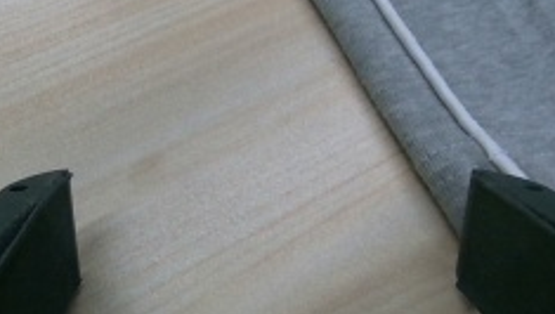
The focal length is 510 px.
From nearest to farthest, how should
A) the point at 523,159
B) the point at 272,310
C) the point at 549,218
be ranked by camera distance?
1. the point at 549,218
2. the point at 272,310
3. the point at 523,159

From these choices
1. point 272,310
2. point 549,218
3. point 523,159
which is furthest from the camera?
point 523,159

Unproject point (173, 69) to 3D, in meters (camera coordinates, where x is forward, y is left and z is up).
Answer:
(0.129, 0.027, 0.022)

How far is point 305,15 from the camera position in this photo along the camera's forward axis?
14.1cm

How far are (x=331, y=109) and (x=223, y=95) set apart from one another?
27 millimetres

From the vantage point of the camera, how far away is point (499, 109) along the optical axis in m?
0.133

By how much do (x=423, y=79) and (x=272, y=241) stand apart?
0.060 metres

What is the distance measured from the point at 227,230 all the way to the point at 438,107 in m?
0.061

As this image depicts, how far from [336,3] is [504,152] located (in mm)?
58

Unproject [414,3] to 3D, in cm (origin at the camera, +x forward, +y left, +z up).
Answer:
(14.6, -3.7, 4.2)

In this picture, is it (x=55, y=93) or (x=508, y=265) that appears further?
(x=55, y=93)

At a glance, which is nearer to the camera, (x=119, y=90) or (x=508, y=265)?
(x=508, y=265)

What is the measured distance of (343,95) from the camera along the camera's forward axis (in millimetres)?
131

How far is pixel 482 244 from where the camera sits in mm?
91

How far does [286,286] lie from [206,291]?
0.055 ft

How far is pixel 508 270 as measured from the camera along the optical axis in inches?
3.34

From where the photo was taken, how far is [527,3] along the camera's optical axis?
0.493 ft

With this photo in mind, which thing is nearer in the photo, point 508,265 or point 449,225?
point 508,265

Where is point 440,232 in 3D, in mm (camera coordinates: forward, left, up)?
(117, -36, -17)

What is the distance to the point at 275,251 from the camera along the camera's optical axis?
0.364 feet

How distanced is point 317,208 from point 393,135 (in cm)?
2.9

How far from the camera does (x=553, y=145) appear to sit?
0.130m

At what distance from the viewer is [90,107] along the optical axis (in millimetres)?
122
